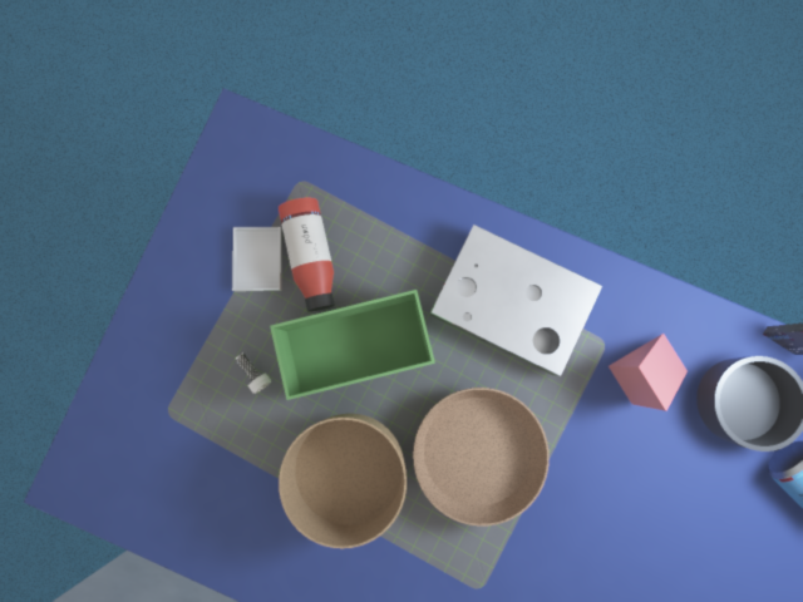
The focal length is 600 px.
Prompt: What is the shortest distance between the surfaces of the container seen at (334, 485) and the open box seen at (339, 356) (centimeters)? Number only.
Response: 2.7

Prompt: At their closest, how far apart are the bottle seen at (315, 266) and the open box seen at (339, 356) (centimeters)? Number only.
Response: 1.0

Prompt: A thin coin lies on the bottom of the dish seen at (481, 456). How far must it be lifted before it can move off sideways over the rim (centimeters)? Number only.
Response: 3.3

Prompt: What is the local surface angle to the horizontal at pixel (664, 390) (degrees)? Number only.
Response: 50

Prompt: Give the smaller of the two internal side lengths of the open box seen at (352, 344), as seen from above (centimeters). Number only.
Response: 6.9

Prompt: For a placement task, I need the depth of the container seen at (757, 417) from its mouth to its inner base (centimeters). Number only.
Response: 3.7

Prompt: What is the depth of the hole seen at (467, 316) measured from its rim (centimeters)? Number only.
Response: 0.6

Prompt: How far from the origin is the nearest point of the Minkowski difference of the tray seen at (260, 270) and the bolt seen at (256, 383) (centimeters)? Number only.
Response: 6.8

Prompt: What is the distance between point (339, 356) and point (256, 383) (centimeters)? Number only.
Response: 9.1

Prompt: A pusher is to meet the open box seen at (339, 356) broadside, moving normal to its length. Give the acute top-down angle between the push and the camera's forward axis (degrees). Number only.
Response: 14

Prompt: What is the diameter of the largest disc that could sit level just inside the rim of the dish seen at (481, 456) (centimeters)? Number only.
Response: 13.3

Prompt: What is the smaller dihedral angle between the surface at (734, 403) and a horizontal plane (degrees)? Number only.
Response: 0

